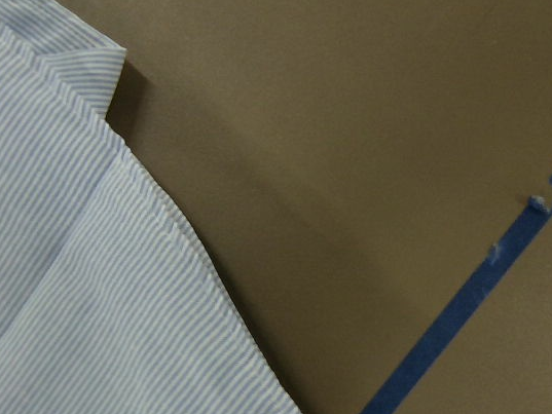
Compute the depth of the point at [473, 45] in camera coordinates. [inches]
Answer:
7.8
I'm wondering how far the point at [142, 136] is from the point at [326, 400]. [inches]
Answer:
5.3
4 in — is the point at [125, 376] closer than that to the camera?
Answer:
no
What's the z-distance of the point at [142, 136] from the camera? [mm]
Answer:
204
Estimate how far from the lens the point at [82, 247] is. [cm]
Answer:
19.2
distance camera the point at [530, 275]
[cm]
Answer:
19.1
